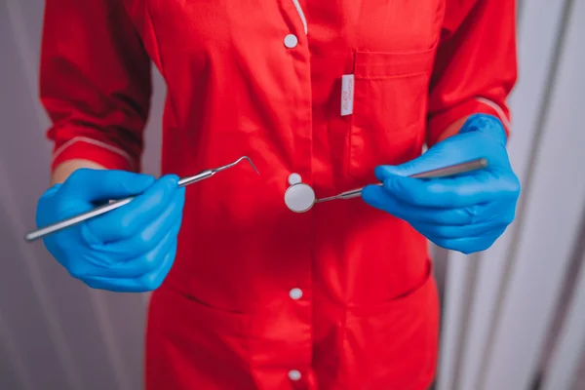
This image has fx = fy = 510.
Operator: Between the spot at [469, 77] and the silver metal tool tip seen at [237, 162], what's closest to the camera?
Robot: the silver metal tool tip seen at [237, 162]
Operator: Between the white label tag seen at [347, 94] and the spot at [466, 98], what's closest to the camera?
Robot: the white label tag seen at [347, 94]
Operator: Between the blue latex glove seen at [453, 196] and the spot at [266, 272], what's closest to the camera?
Robot: the blue latex glove seen at [453, 196]
Operator: 30 cm: is the chest pocket seen at [387, 109] farther than that from the camera? True or false?
Robot: true
Operator: How far off is the silver metal tool tip seen at [237, 162] from the white label tag seen at [347, 94]? Measure in cm.
Robot: roughly 10.6 cm
Operator: Distance of the chest pocket seen at [387, 109] relative to the blue latex glove seen at [453, 196]? Measure in cm.
Robot: roughly 9.4 cm
